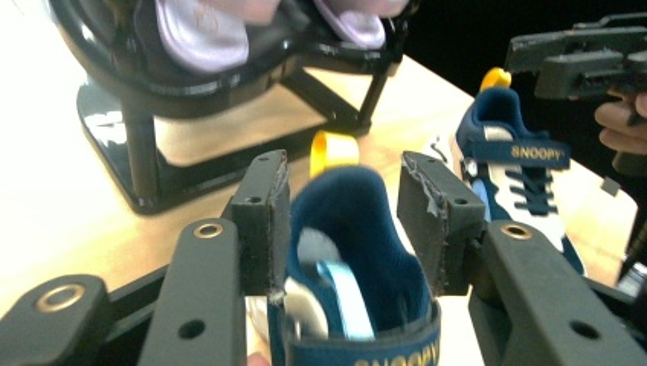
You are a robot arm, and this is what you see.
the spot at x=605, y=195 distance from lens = 44.4 cm
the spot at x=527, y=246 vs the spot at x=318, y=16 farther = The spot at x=318, y=16
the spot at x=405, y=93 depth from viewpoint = 51.0 cm
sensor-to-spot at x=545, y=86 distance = 20.0 cm
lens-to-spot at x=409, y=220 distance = 10.5 cm
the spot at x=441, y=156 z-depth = 35.5 cm
